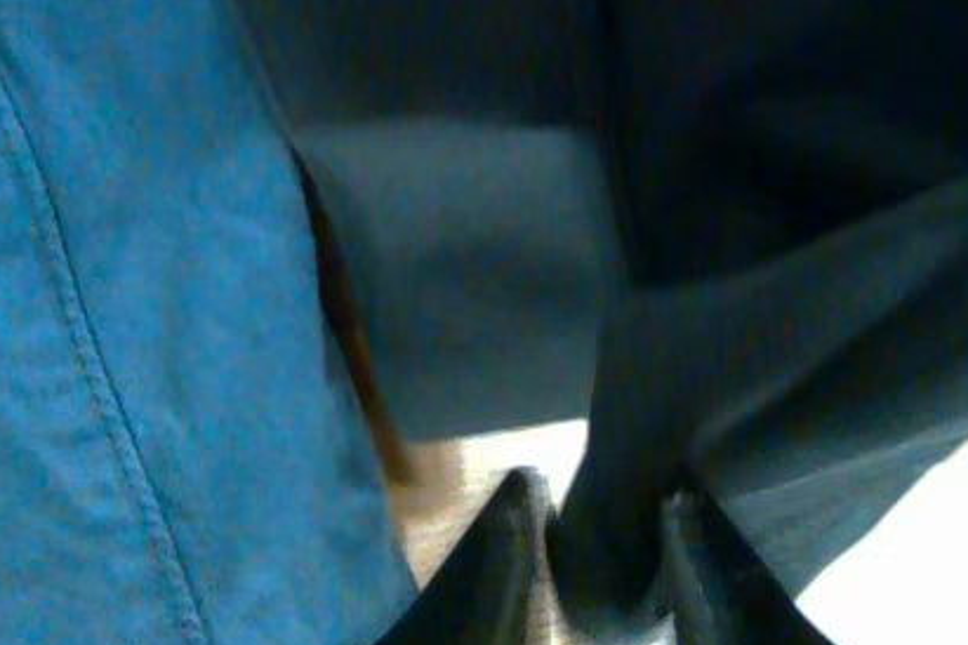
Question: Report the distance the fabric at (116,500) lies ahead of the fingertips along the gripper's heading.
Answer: Approximately 1.0 inches.

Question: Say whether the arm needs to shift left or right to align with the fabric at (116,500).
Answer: It's left for the fabric at (116,500).

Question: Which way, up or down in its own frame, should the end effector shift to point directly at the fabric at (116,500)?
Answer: Go down.

